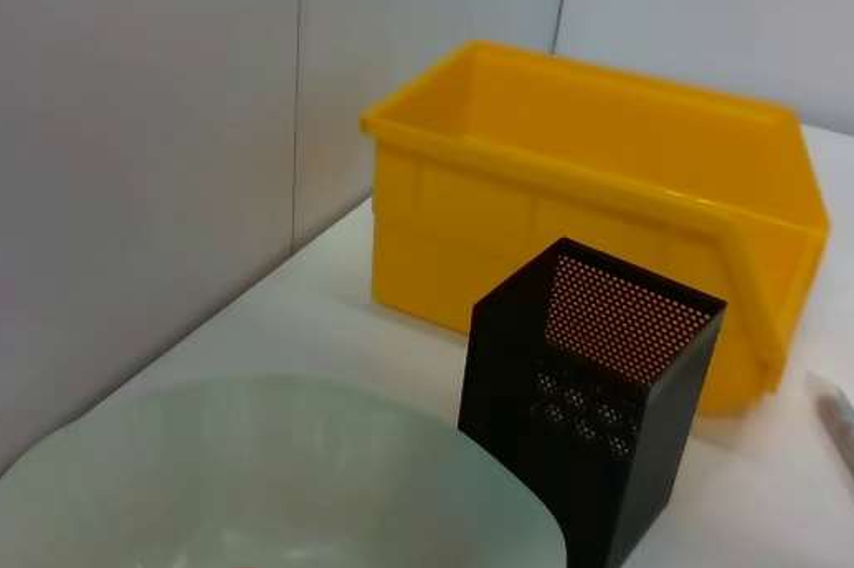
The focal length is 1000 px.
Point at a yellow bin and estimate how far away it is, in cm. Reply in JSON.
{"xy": [582, 192], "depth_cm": 45.5}
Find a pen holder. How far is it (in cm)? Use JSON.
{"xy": [588, 425], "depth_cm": 36.5}
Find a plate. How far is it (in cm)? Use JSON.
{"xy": [301, 473], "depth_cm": 41.4}
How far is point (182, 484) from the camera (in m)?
0.406
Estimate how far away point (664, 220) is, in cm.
44.2
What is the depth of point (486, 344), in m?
0.381
